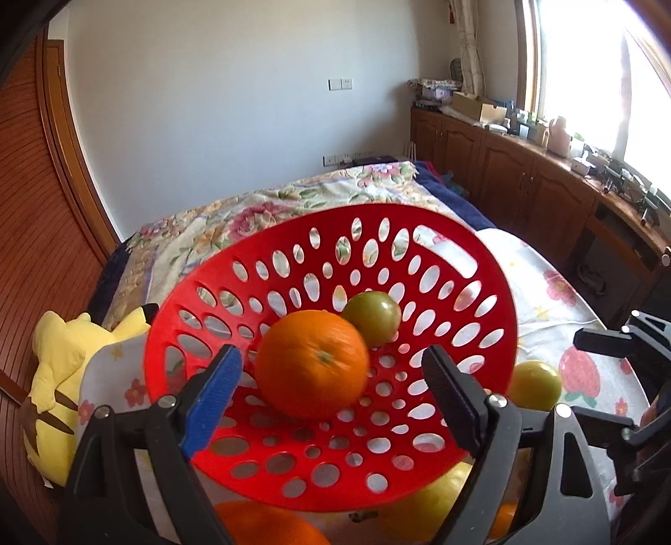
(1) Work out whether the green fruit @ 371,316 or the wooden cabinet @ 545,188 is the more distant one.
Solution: I think the wooden cabinet.
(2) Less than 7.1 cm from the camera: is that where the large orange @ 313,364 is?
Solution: no
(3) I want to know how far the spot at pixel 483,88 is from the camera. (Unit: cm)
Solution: It's 125.0 cm away.
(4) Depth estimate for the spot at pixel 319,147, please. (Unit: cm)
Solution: About 176.2 cm.
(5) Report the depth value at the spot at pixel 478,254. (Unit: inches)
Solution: About 6.8 in from the camera.
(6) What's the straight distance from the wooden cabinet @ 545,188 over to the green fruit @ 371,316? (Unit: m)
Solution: Roughly 1.325 m in a straight line.
